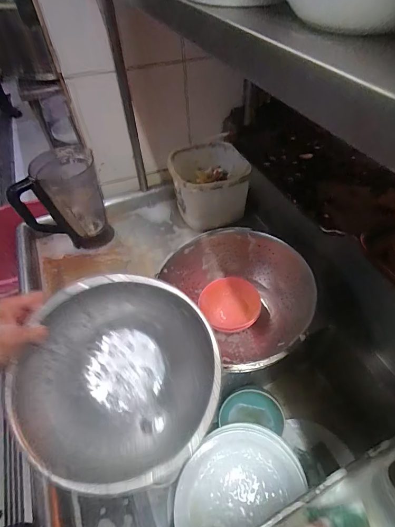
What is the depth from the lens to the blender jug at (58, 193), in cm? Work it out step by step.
Edges: (57, 147), (85, 248)
Physical size across the view ≈ 28.3 cm
Apparent size = sqrt((85 - 57)^2 + (248 - 147)^2) = 105 px
Focal length ≈ 320 px
Distance = focal length * physical size / apparent size = 320 * 28.3 / 105 = 86.2 cm
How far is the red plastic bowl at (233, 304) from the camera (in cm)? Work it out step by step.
Edges: (198, 304), (261, 304)
Physical size across the view ≈ 14.8 cm
Apparent size = 261 - 198 = 63 px
Distance = focal length * physical size / apparent size = 320 * 14.8 / 63 = 75.2 cm
